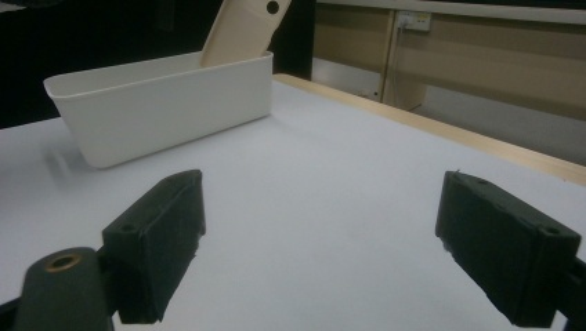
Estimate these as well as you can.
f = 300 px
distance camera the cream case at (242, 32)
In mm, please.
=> 429 millimetres
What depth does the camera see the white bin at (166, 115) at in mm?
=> 366 millimetres
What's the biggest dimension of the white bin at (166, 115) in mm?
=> 253 millimetres
